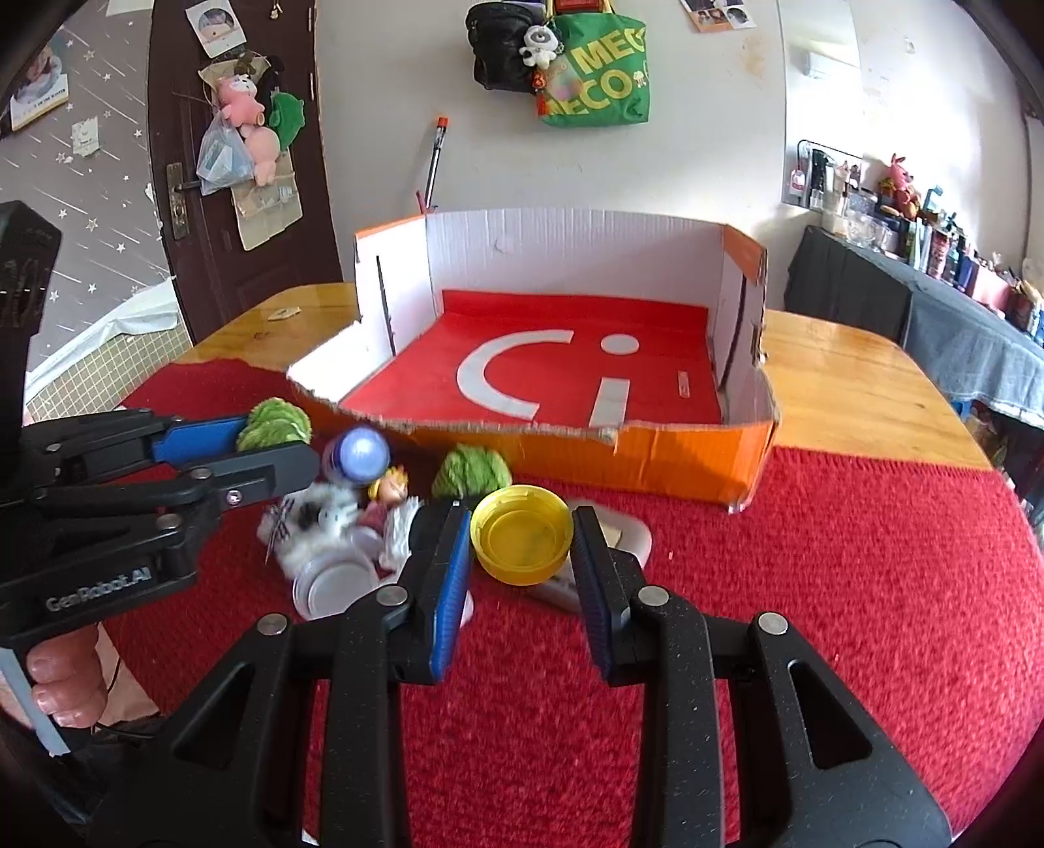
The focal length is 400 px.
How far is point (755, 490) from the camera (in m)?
0.188
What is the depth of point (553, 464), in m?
0.187
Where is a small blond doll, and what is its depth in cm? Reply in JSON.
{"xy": [390, 486], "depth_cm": 18.9}
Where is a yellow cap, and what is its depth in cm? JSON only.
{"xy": [522, 539], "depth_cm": 11.5}
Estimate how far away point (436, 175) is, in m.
1.257
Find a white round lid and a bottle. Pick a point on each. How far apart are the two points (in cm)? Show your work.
White round lid: pixel (333, 584), depth ~ 15.6 cm
Bottle: pixel (357, 454), depth ~ 17.2 cm
Difference in the image plane ~ 5.9 cm
Depth difference = 17.2 - 15.6 = 1.6 cm
Distance = sqrt(difference in the image plane**2 + depth difference**2) = sqrt(5.9**2 + 1.6**2) = 6.1 cm
